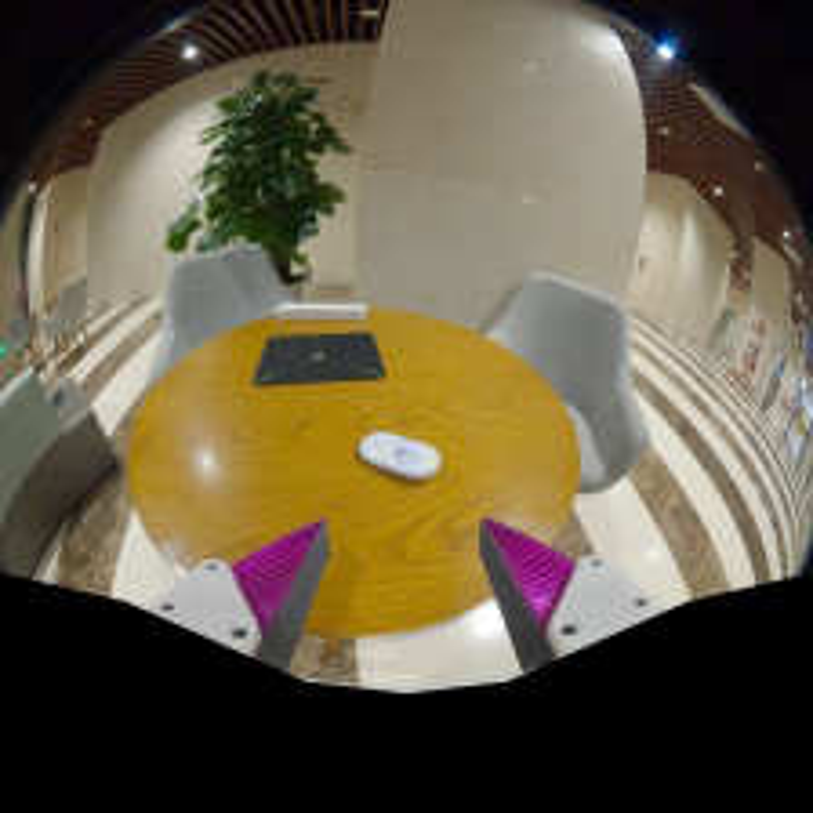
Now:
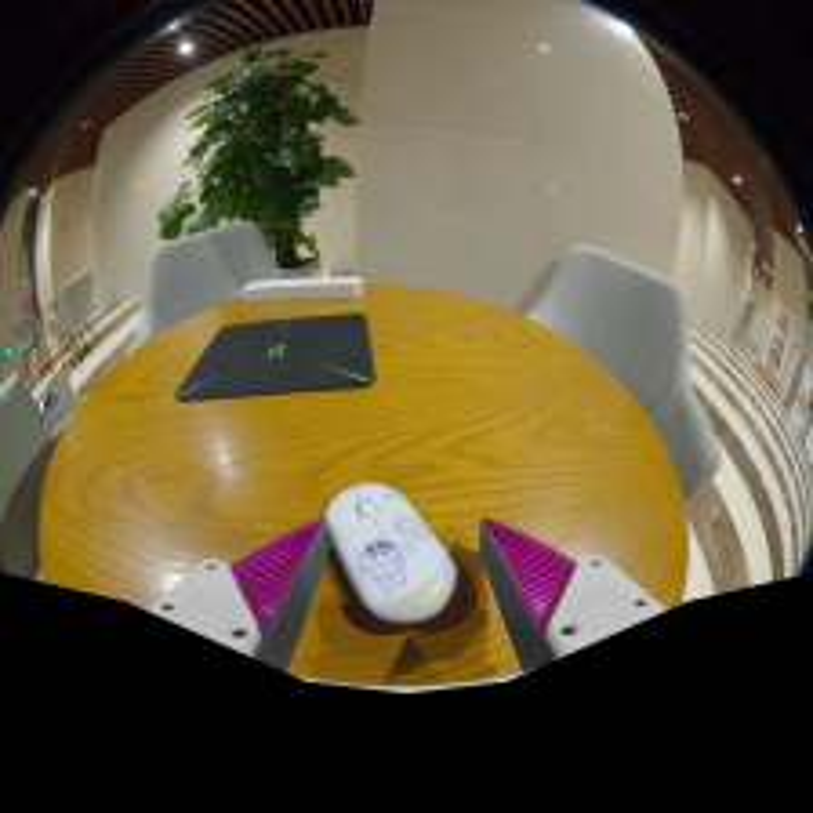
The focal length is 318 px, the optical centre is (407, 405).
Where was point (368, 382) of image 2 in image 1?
[382, 376]
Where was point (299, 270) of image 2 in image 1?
[293, 285]
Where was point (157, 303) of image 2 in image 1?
[178, 312]
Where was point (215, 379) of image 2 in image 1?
[279, 372]
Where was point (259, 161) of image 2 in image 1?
[264, 185]
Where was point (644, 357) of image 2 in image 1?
[589, 364]
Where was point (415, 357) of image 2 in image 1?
[408, 362]
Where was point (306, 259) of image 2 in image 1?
[298, 274]
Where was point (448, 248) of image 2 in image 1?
[427, 276]
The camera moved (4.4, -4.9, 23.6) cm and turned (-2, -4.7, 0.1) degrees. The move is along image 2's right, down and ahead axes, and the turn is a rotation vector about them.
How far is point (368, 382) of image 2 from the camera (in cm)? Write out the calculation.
Same point in image 1: (382, 376)
Lens distortion: small
With the camera's turn undone = (382, 376) rotated by (2, 4.7, -0.1) degrees = (408, 365)
Disparity in x = 408 - 368 = 40 px
Pixels from centre = 408 - 407 = 1 px
Depth = (focal length × move right - pixels from centre × move ahead) / disparity = (318 × 4.4 - 1 × 23.6) / 40 = (1399.2 - 23.6) / 40 = 1375.6 / 40 = 34.4 cm
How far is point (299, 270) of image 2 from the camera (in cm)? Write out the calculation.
Same point in image 1: (293, 285)
Lens distortion: too large to triangulate
Depth ≈ 165.9 cm
